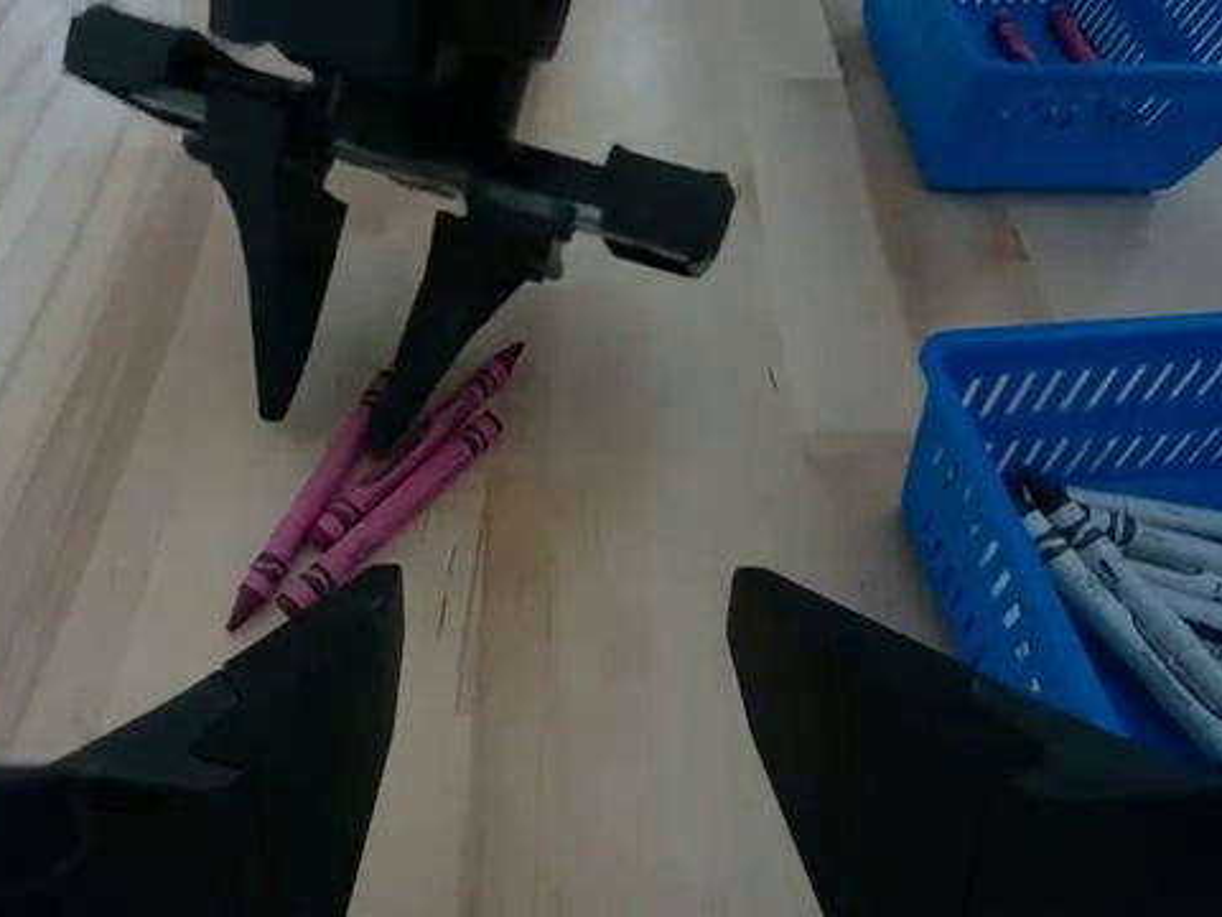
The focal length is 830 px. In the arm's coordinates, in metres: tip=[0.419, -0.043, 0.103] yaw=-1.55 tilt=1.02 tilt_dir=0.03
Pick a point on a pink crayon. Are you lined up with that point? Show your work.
Pink crayon: at (360, 497)
Going straight down, the gripper lands at: (551, 822)
Error right in the image ≈ -0.050 m
Error up in the image ≈ 0.084 m
Image right, in the arm's axes = (cos(yaw), sin(yaw)) = (cos(-1.55), sin(-1.55)) = (0.021, -1.000)
Image up, in the arm's axes = (-sin(yaw), cos(yaw)) = (1.000, 0.021)
Move = error right · image right + error up · image up = -0.050 · (0.021, -1.000) + 0.084 · (1.000, 0.021) = (0.083, 0.052) m
New position = tip + move = (0.419, -0.043) + (0.083, 0.052) = (0.502, 0.009) m
Length of the move = √(0.083² + 0.052²) = 0.098 m
Lined up (within 0.02 m)? 0.098 ≥ 0.02, so no
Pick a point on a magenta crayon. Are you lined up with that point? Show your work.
Magenta crayon: at (474, 436)
Going straight down, the gripper lands at: (551, 822)
Error right in the image ≈ -0.019 m
Error up in the image ≈ 0.104 m
Image right, in the arm's axes = (cos(yaw), sin(yaw)) = (cos(-1.55), sin(-1.55)) = (0.021, -1.000)
Image up, in the arm's axes = (-sin(yaw), cos(yaw)) = (1.000, 0.021)
Move = error right · image right + error up · image up = -0.019 · (0.021, -1.000) + 0.104 · (1.000, 0.021) = (0.104, 0.021) m
New position = tip + move = (0.419, -0.043) + (0.104, 0.021) = (0.523, -0.022) m
Length of the move = √(0.104² + 0.021²) = 0.106 m
Lined up (within 0.02 m)? 0.106 ≥ 0.02, so no
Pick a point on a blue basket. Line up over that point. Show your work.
Blue basket: at (1050, 126)
Going straight down, the gripper lands at: (551, 822)
Error right in the image ≈ 0.176 m
Error up in the image ≈ 0.208 m
Image right, in the arm's axes = (cos(yaw), sin(yaw)) = (cos(-1.55), sin(-1.55)) = (0.021, -1.000)
Image up, in the arm's axes = (-sin(yaw), cos(yaw)) = (1.000, 0.021)
Move = error right · image right + error up · image up = 0.176 · (0.021, -1.000) + 0.208 · (1.000, 0.021) = (0.212, -0.172) m
New position = tip + move = (0.419, -0.043) + (0.212, -0.172) = (0.631, -0.215) m
Length of the move = √(0.212² + (-0.172)²) = 0.273 m
Already lined up (within 0.02 m)? 0.273 ≥ 0.02, so no
